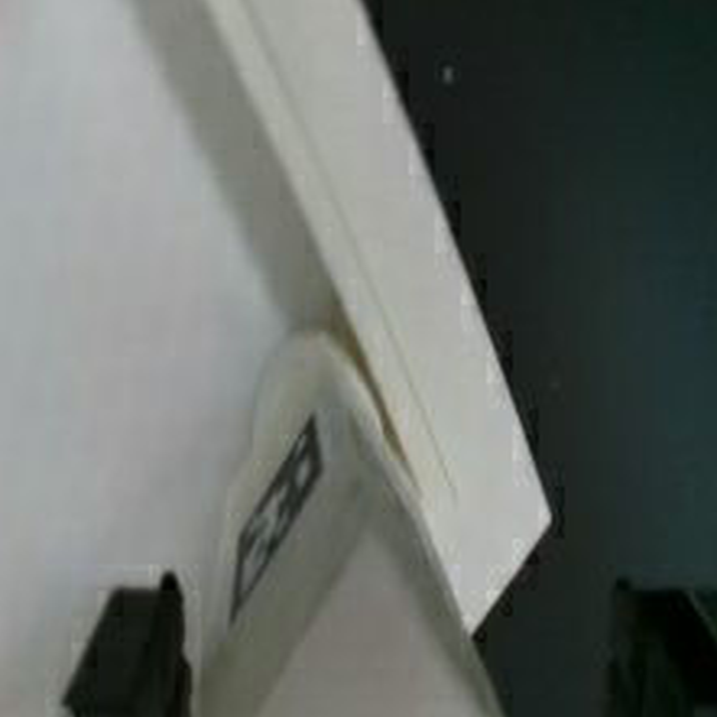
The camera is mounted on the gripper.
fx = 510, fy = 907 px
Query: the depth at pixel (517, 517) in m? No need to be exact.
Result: 0.14 metres
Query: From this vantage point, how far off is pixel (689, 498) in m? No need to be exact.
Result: 0.18 metres
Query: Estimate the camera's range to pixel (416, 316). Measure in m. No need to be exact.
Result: 0.12 metres
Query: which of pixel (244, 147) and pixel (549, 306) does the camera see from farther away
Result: pixel (549, 306)
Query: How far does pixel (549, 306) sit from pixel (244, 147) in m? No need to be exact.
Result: 0.10 metres
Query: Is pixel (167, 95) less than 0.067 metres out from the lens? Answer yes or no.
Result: no
